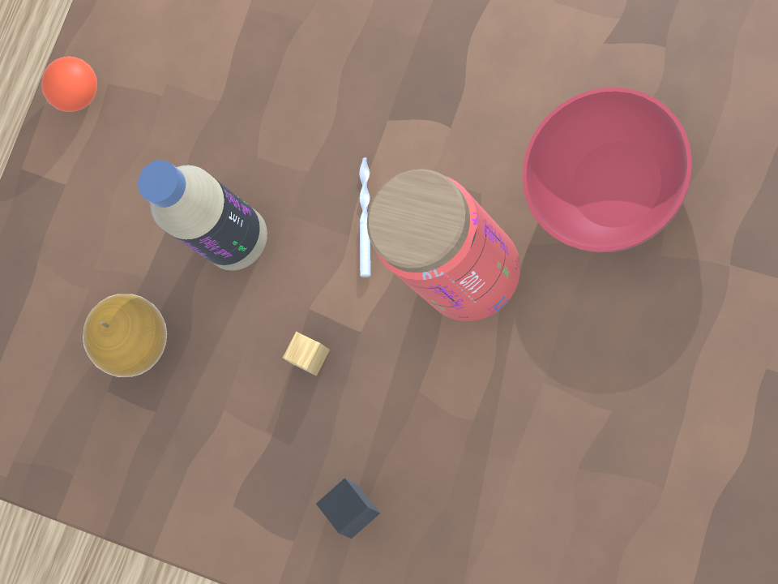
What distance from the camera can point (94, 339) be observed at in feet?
4.572

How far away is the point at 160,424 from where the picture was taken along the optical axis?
141.9 centimetres

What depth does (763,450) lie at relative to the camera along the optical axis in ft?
4.180

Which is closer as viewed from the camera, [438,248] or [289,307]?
[438,248]

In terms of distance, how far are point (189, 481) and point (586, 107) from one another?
1.286ft

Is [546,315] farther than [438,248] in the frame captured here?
Yes

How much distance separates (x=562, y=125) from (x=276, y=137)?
228 mm

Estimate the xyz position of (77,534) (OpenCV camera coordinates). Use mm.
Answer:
(-340, 265, 2107)

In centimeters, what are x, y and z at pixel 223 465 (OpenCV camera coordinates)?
(-12.0, 12.6, 139.5)

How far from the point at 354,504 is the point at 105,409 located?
0.740 ft

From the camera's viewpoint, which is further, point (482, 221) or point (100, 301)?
point (100, 301)

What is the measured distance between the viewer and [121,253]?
1.468 m

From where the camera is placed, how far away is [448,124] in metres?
1.408

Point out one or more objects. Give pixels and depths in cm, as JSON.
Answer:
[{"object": "bottle", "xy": [203, 214], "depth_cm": 133.9}]

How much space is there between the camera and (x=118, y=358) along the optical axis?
1.391 m

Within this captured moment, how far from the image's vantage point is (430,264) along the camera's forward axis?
123.8cm

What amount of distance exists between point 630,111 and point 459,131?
0.434 ft

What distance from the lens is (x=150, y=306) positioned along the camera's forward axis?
140.7 centimetres
